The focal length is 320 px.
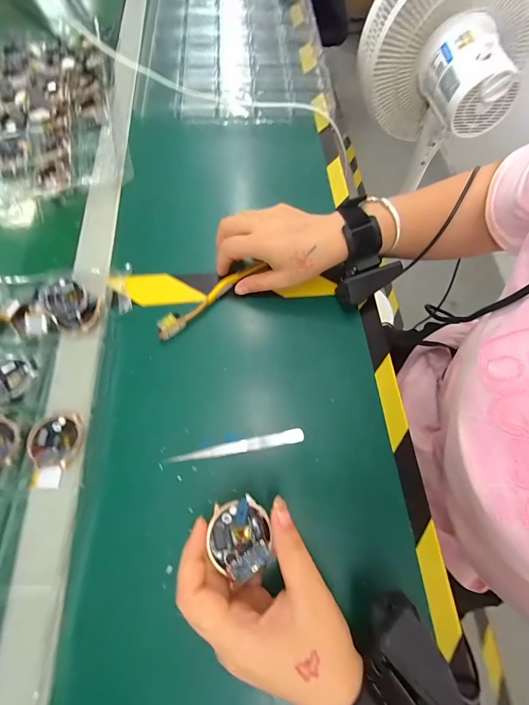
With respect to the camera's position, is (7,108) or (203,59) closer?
(7,108)

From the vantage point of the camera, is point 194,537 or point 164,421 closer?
point 194,537

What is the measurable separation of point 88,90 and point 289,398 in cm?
57.7

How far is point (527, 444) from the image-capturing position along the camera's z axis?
0.215m

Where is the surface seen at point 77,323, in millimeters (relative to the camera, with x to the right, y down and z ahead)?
(-192, -30, 333)

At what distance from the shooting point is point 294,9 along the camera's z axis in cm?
62.8

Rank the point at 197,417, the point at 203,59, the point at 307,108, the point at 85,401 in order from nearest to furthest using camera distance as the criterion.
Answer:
the point at 85,401 < the point at 197,417 < the point at 307,108 < the point at 203,59

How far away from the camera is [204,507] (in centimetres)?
27.9

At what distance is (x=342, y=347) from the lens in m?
0.370

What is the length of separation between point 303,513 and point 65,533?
204 mm

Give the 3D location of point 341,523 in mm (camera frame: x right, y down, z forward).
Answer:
(72, 160, 303)

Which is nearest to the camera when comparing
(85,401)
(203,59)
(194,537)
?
(194,537)

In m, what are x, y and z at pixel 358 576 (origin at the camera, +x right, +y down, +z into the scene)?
(0.078, 0.187, 0.270)

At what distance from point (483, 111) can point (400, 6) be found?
202mm

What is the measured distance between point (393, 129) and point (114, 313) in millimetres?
672

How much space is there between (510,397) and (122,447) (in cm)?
31.3

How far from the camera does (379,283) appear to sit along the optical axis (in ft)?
1.135

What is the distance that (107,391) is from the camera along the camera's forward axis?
320 mm

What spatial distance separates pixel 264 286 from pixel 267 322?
0.044m

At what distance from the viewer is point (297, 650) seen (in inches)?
7.13

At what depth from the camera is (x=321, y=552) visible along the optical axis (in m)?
0.282

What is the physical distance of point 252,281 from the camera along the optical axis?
1.145 feet

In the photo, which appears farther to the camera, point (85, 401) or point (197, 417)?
point (197, 417)
